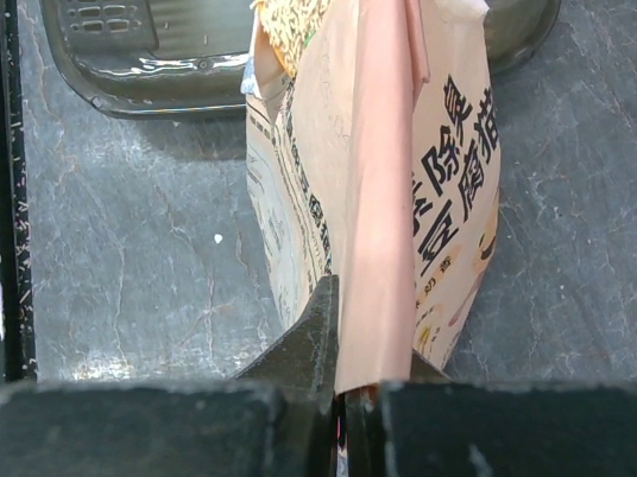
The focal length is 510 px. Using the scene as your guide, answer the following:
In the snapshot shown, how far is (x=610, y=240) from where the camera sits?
383 millimetres

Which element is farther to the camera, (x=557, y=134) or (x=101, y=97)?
(x=557, y=134)

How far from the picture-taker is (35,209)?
1.375ft

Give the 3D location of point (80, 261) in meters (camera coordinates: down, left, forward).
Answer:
(0.018, 0.187, 0.413)

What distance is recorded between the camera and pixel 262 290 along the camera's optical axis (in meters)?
0.401

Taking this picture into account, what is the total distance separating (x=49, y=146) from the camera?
1.384 feet

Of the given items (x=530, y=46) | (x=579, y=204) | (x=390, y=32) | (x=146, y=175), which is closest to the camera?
(x=390, y=32)

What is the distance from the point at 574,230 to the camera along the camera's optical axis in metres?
0.386

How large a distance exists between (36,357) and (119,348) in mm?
66

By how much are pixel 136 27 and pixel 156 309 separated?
8.07 inches

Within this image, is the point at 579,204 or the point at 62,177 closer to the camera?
the point at 579,204

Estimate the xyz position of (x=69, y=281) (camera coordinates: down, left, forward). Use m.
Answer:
(0.034, 0.195, 0.413)

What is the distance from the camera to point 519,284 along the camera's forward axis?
386 millimetres

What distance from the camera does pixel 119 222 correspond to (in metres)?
0.413

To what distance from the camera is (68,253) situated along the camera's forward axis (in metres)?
0.415

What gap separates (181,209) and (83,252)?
3.31 inches

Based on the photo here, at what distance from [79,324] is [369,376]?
15.24 inches

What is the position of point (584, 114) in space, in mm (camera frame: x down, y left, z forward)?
(-99, -211, 391)

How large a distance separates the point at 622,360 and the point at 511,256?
0.376 ft

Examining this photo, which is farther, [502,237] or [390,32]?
[502,237]

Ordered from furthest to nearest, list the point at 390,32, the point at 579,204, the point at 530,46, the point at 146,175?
the point at 146,175 → the point at 579,204 → the point at 530,46 → the point at 390,32

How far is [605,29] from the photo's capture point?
394 millimetres

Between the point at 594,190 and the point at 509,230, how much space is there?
75 mm
